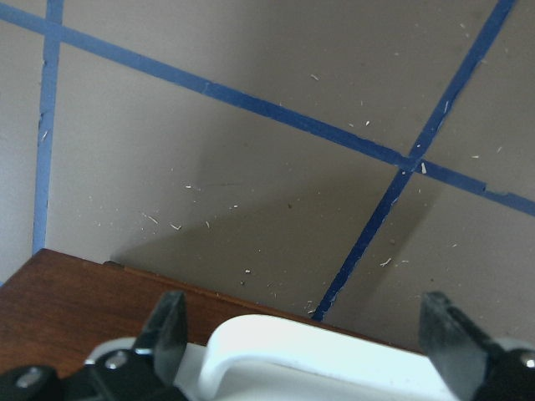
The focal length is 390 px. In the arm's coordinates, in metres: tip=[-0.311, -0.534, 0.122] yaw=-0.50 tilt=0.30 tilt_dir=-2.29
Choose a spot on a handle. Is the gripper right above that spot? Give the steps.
Handle: pixel (309, 351)
Spot straight below the gripper: (306, 170)
Error right in the picture ≈ 0.004 m
Error up in the picture ≈ -0.051 m
Picture right, in the arm's axes = (cos(yaw), sin(yaw)) = (cos(-0.50), sin(-0.50)) = (0.878, -0.479)
Picture up, in the arm's axes = (-sin(yaw), cos(yaw)) = (0.479, 0.878)
Move = error right × picture right + error up × picture up = 0.004 × (0.878, -0.479) + (-0.051) × (0.479, 0.878) = (-0.021, -0.047) m
Target = tip + move = (-0.311, -0.534) + (-0.021, -0.047) = (-0.332, -0.581) m
Distance to move = √((-0.021)² + (-0.047)²) = 0.051 m
Lined up (within 0.02 m)? 0.051 ≥ 0.02, so no
